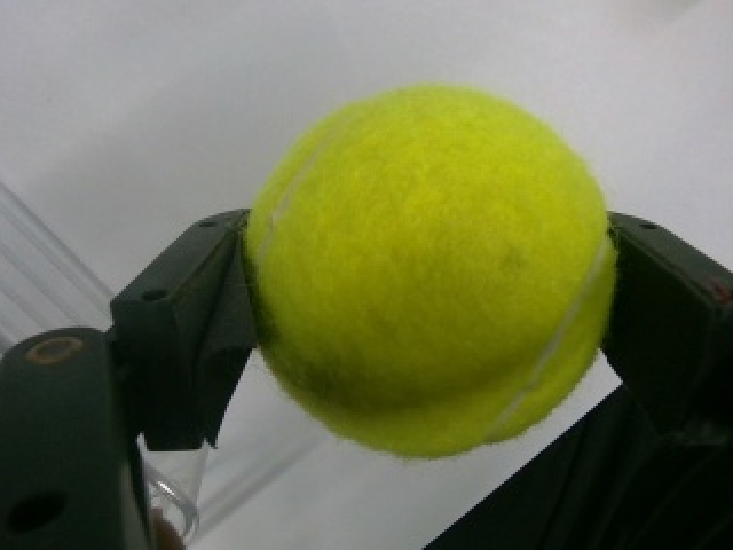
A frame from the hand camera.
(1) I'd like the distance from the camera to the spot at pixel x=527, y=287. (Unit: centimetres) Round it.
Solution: approx. 6 centimeters
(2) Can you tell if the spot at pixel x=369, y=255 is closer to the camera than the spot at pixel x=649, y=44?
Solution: yes
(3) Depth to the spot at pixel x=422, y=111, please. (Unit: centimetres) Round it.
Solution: approx. 7 centimeters
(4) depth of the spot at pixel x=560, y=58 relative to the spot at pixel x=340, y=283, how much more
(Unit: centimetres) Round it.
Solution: approx. 15 centimeters
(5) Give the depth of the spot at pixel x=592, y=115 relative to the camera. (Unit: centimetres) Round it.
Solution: approx. 22 centimeters
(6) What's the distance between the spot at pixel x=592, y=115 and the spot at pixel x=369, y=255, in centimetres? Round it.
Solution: approx. 20 centimeters
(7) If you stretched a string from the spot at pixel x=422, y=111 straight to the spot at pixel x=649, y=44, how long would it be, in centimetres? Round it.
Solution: approx. 21 centimeters
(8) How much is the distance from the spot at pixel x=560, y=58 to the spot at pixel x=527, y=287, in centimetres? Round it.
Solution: approx. 19 centimeters
